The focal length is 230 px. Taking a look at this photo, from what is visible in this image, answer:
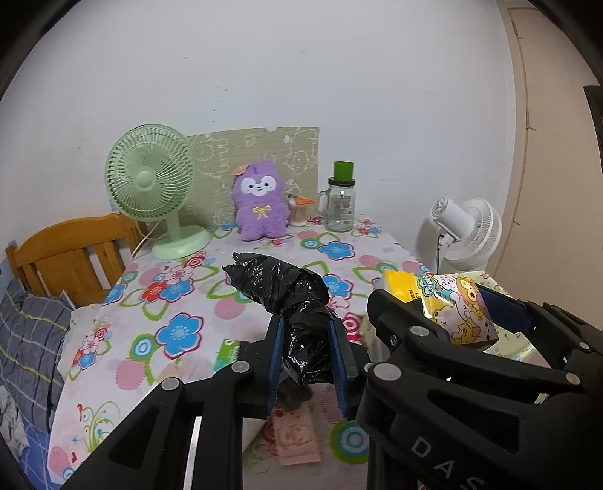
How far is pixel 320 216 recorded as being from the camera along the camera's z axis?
725mm

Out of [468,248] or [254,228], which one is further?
[468,248]

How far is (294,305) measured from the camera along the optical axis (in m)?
0.119

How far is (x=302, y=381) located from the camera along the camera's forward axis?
10.8 cm

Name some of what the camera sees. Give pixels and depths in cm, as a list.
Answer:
- green lid [343,171]: 55.3 cm
- crumpled black plastic bag [290,298]: 12.5 cm
- pink folded cloth [298,437]: 18.5 cm
- green desk fan [155,189]: 38.3 cm
- purple plush toy [260,204]: 56.1 cm
- white floor fan [464,230]: 67.3 cm

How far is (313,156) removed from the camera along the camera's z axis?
0.647 m

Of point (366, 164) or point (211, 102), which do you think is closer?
point (211, 102)

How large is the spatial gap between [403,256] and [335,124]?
1.429 feet

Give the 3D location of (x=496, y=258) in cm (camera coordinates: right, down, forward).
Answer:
(108.5, -2.6, 97.2)

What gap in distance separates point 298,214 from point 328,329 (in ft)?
1.854

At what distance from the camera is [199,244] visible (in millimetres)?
551

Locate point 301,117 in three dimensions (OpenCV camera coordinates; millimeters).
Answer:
(-7, -424, 577)

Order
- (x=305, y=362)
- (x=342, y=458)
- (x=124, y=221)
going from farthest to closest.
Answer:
(x=124, y=221) > (x=342, y=458) > (x=305, y=362)

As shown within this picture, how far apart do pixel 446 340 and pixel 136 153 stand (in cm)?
52.6

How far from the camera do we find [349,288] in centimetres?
41.4

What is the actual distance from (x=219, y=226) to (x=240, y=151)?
9.23 inches

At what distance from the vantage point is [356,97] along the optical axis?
567mm

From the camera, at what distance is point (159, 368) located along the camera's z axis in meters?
0.252
